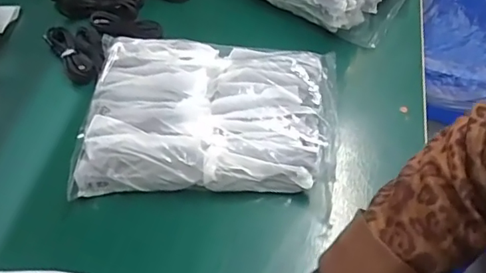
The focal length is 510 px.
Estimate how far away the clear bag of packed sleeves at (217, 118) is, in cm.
62.6
